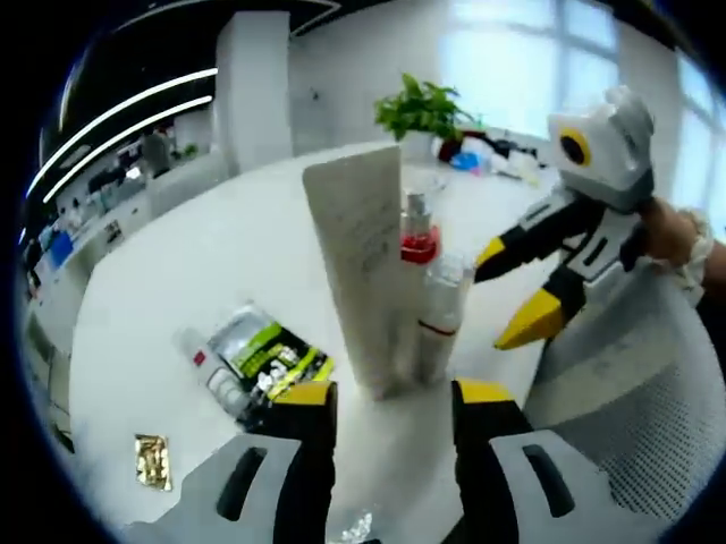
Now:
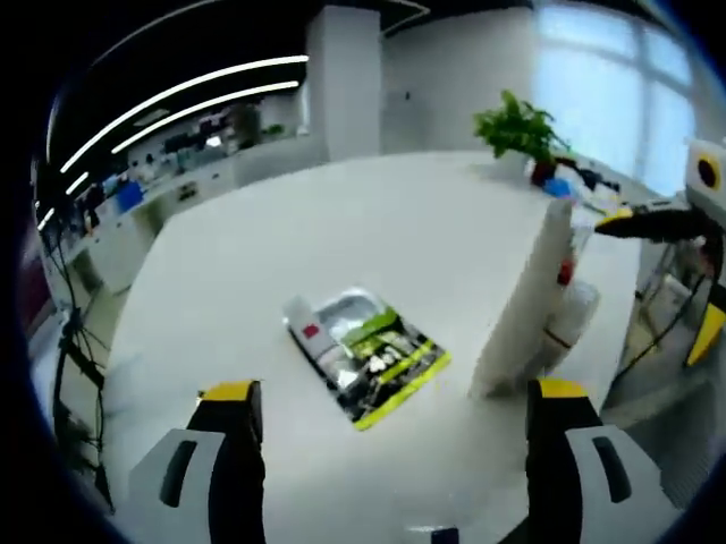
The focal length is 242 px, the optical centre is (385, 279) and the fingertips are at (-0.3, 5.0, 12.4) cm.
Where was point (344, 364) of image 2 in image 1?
[231, 386]
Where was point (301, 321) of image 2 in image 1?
[192, 350]
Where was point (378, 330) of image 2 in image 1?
[264, 345]
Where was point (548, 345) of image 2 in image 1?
[425, 335]
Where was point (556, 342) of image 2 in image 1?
[432, 331]
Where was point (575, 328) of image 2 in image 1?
[448, 312]
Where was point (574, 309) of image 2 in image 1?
[439, 291]
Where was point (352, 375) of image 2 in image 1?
[241, 396]
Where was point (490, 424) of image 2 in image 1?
[387, 427]
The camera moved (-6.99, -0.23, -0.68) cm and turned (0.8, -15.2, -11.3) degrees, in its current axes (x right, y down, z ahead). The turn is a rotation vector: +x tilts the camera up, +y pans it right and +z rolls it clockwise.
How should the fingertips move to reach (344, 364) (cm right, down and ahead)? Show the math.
Same point in image 1: (231, 386)
Lens distortion: too large to triangulate
Estimated depth ≈ 20.3 cm
Right of the camera ≈ -3.7 cm
Down from the camera ≈ 7.5 cm
From the fingertips = (right, down, depth) − fingertips = (-3.7, 7.5, 20.3) − (-0.3, 5.0, 12.4) = (-3.4, 2.5, 7.9) cm
Between the fingers? no
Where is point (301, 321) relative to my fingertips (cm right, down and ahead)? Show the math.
Same point in image 1: (192, 350)
Lens distortion: too large to triangulate
Estimated depth ≈ 23.4 cm
Right of the camera ≈ -8.7 cm
Down from the camera ≈ 4.3 cm
From the fingertips = (right, down, depth) − fingertips = (-8.7, 4.3, 23.4) − (-0.3, 5.0, 12.4) = (-8.4, -0.7, 11.0) cm
Between the fingers? no
